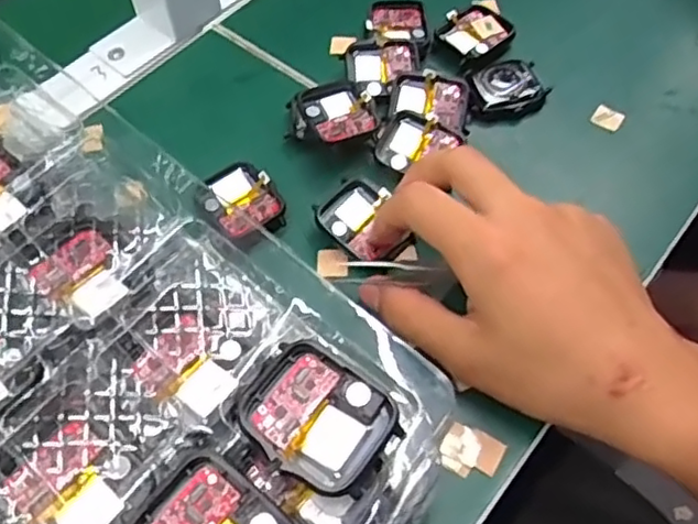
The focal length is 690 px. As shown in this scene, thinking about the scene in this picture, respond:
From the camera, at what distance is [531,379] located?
0.912 feet

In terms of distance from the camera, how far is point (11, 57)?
273 millimetres

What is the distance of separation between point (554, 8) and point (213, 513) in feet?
1.250

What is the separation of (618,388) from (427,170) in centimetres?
12.6

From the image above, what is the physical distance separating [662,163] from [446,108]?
11.8 centimetres

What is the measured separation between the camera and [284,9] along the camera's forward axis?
450 mm

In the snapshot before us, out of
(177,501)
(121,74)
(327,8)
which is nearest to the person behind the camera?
(177,501)

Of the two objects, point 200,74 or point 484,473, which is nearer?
point 484,473

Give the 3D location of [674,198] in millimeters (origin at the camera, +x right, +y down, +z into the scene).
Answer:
(167, -33, 356)

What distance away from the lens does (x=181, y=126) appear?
0.398 metres

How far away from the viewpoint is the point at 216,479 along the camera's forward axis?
8.09 inches

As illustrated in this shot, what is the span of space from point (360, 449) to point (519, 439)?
0.112m

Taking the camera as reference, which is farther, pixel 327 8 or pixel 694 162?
pixel 327 8

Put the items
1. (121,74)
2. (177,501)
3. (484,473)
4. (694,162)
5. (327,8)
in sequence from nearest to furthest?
1. (177,501)
2. (484,473)
3. (694,162)
4. (121,74)
5. (327,8)

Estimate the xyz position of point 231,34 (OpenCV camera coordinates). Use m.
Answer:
(-0.075, -0.145, 0.427)

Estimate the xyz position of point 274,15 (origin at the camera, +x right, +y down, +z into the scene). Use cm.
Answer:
(-5.0, -16.3, 44.5)

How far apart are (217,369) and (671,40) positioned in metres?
0.360

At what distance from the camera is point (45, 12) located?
1.536 ft

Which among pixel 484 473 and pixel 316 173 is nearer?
pixel 484 473

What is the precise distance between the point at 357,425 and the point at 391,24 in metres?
0.285

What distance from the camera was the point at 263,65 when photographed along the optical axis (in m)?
0.414

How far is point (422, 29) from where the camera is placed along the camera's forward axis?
1.364ft

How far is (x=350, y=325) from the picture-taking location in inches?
13.11
